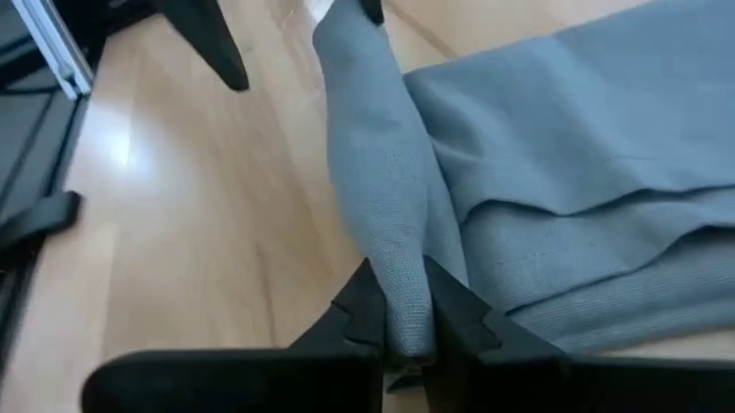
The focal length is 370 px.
Question: distance camera the raised ridge near x=373, y=150
Answer: 10.4 cm

Question: Is it the rolled-up ridge near x=396, y=291 or the towel near x=597, y=138 that's closer to the camera?
Answer: the rolled-up ridge

Question: What's the distance to the spot at x=528, y=255 from the camera position?
Answer: 10.2 cm

Question: What is the distance between the camera and the spot at x=82, y=380?
Answer: 11.7 cm

Question: If I drew a straight line from the rolled-up ridge near x=396, y=291 to the towel near x=597, y=138, how long would it be?
Answer: 8.3 cm

Question: Depth reading at the spot at x=306, y=115?
Answer: 15.1 cm

Question: how far away is the spot at x=306, y=115 from the raised ridge near x=373, y=150
Answer: 5.9 cm

